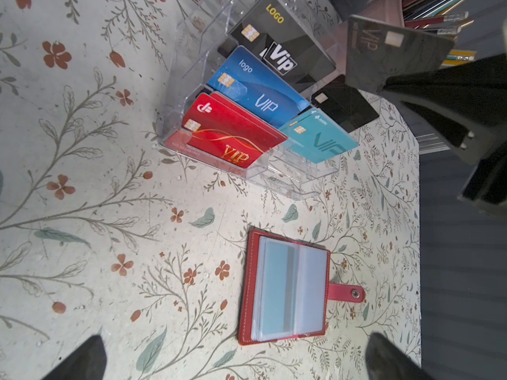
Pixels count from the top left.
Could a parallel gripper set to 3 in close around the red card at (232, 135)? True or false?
true
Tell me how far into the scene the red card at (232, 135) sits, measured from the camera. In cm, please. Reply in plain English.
The depth of the red card at (232, 135) is 22.2 cm.
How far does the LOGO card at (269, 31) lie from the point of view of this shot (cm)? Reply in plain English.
Relative to the camera, the LOGO card at (269, 31) sits at a depth of 18.8 cm.
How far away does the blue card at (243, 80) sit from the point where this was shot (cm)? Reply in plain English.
Relative to the camera, the blue card at (243, 80) sits at a depth of 20.0 cm.
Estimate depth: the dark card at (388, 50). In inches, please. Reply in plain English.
In camera coordinates, the dark card at (388, 50) has a depth of 6.4 in.
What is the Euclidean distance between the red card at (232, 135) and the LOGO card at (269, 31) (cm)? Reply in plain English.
The straight-line distance between the red card at (232, 135) and the LOGO card at (269, 31) is 7.6 cm.
